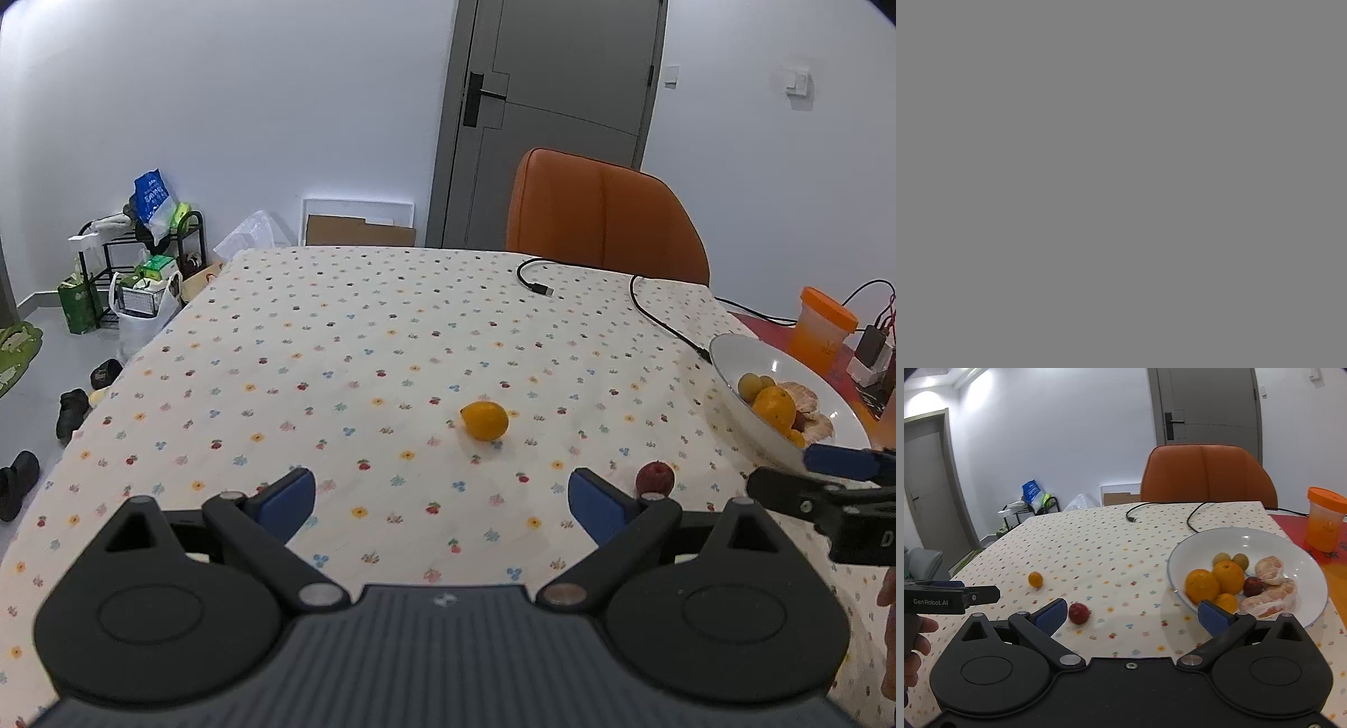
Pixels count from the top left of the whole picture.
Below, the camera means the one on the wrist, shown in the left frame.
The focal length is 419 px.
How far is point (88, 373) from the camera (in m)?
1.232
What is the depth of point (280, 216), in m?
1.516
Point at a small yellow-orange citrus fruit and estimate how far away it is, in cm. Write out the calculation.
Pixel: (485, 420)
Edges: (462, 421), (509, 421)
Span in pixels = 509 − 462 = 47 px
Physical span ≈ 2.7 cm
Distance from the camera = focal length × physical span / span in pixels = 419 × 2.7 / 47 = 24.1 cm
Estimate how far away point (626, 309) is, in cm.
44.1
